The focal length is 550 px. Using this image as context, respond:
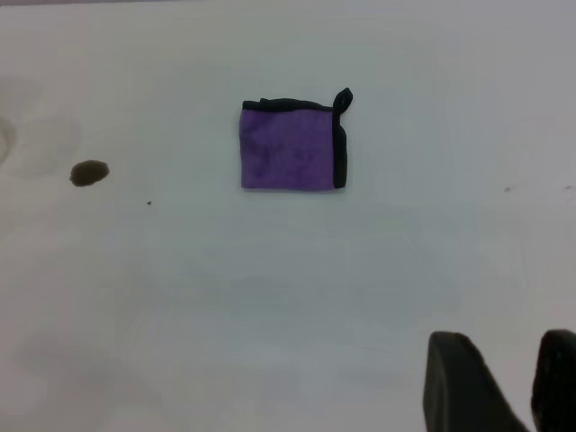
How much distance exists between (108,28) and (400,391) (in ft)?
1.89

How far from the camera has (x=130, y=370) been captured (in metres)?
0.49

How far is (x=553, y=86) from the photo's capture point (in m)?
0.63

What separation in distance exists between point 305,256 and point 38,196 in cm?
29.7

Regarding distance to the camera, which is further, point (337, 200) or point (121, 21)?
point (121, 21)

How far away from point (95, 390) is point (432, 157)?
404mm

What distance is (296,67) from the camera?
0.67m

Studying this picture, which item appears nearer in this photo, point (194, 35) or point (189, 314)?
point (189, 314)

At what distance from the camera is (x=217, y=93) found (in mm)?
655

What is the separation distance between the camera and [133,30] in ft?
2.35

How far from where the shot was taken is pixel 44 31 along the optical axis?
0.72 meters

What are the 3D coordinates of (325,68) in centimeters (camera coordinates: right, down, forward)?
(5.1, -18.4, 66.5)

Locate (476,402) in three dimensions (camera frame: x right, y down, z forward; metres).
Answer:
(0.032, 0.030, 0.091)

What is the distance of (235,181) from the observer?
0.59 meters

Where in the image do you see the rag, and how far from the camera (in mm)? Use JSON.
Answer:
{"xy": [291, 146], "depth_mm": 604}

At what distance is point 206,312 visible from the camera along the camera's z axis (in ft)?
1.68

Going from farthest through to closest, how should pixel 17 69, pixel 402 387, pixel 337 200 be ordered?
pixel 17 69, pixel 337 200, pixel 402 387

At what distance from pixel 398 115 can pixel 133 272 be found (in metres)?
0.34
